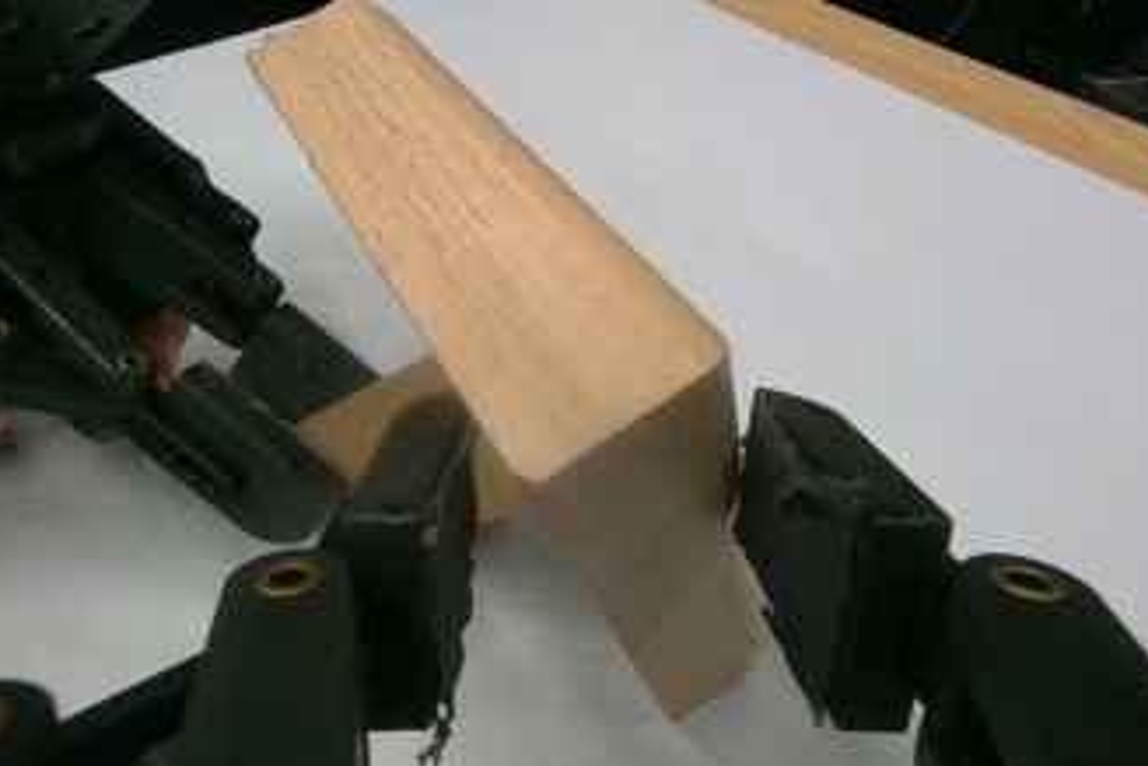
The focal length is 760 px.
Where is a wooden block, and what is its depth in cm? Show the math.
Location: (582, 358)
Edges: (456, 390), (647, 266)
Apparent span = sqrt((647 - 456)**2 + (390 - 266)**2) = 228 px
Physical span ~ 2.6 cm
Depth = focal length * physical span / apparent span = 760 * 2.6 / 228 = 8.7 cm
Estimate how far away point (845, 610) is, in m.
0.074
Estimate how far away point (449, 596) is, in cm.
7.9
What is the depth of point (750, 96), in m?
0.365
